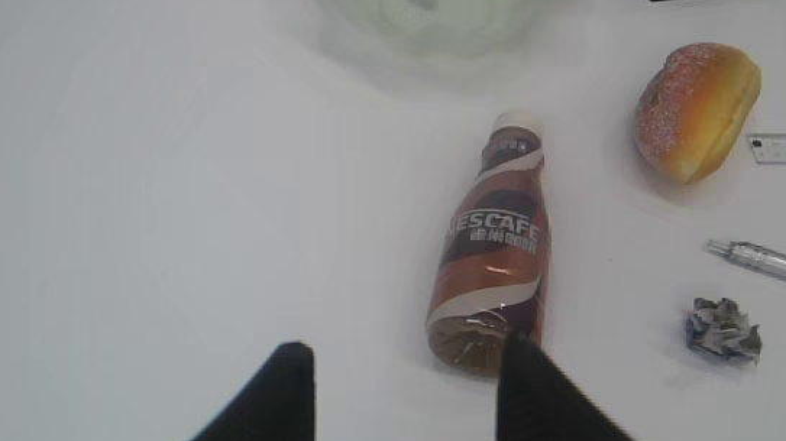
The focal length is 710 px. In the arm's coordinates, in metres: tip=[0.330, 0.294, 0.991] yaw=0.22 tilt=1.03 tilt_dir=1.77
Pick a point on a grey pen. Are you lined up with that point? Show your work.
Grey pen: at (757, 258)
Spot straight below the gripper: below the picture
Offset right in the picture ~ 0.216 m
Offset up in the picture ~ 0.186 m
Picture right, in the arm's axes = (cos(yaw), sin(yaw)) = (cos(0.22), sin(0.22)) = (0.976, 0.218)
Picture up, in the arm's axes = (-sin(yaw), cos(yaw)) = (-0.218, 0.976)
Move = offset right * picture right + offset up * picture up = 0.216 * (0.976, 0.218) + 0.186 * (-0.218, 0.976) = (0.170, 0.229) m
New position = tip + move = (0.330, 0.294) + (0.170, 0.229) = (0.500, 0.523) m
Length of the move = sqrt(0.170**2 + 0.229**2) = 0.285 m
Lined up (within 0.02 m)? 0.285 >= 0.02, so no
